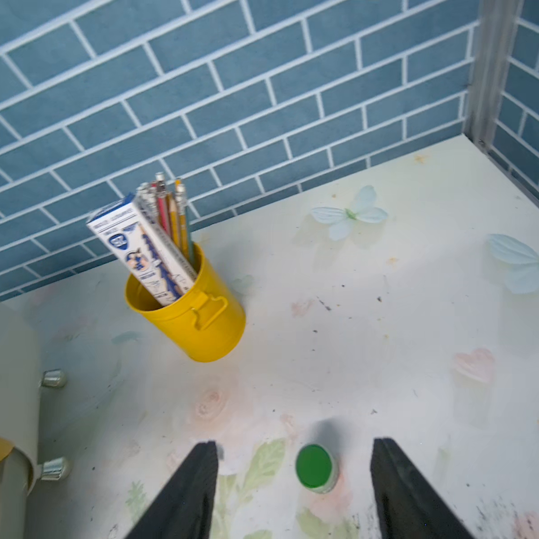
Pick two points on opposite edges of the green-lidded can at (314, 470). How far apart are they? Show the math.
Actual size ≈ 3.3 cm
Edges: (302, 483), (330, 454)
Size in the image = √((330 - 302)² + (483 - 454)²) = 40 px
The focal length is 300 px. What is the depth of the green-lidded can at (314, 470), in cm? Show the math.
Distance from the camera = focal length × actual size / size in the image = 300 × 3.3 / 40 = 24.8 cm
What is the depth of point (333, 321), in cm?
37.2
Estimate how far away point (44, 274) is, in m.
0.606
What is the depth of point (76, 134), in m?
0.450
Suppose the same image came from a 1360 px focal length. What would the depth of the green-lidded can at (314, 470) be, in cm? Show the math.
Distance from the camera = focal length × actual size / size in the image = 1360 × 3.3 / 40 = 112.2 cm
